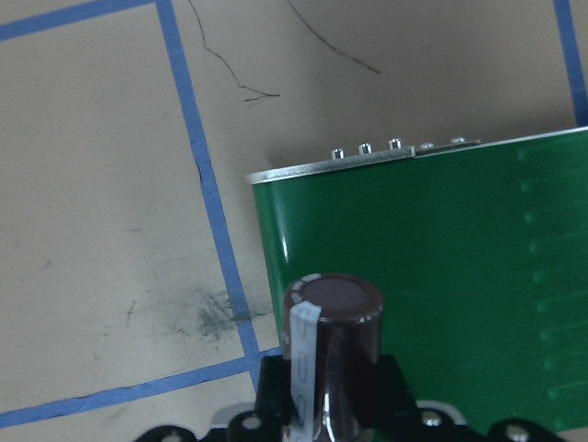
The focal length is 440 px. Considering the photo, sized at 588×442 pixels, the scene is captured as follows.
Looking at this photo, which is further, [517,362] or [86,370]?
[86,370]

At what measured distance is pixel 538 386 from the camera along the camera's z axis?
0.733 ft

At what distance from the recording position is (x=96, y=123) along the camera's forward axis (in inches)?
11.01

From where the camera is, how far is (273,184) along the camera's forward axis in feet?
0.70

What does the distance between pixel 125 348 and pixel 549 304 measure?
253 millimetres

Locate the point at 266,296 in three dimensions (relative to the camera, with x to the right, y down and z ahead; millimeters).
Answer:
(-18, 49, 289)

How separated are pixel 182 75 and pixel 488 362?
0.791 feet

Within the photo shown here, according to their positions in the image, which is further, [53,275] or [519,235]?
[53,275]

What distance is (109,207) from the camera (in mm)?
284

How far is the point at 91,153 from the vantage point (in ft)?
0.92

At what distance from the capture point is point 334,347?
12.9 centimetres

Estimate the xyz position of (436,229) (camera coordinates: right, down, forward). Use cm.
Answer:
(7.1, 0.4, 21.8)

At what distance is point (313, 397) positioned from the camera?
0.441 feet

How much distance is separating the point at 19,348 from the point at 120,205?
11.7cm

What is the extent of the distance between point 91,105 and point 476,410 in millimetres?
284

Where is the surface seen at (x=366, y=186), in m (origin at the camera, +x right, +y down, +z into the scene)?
(0.035, -0.017, 0.215)

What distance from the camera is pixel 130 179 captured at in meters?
0.28

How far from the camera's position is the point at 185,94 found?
27.9 cm

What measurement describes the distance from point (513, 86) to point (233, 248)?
0.680 ft

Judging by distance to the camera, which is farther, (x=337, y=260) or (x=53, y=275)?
(x=53, y=275)

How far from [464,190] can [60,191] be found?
24.3 centimetres
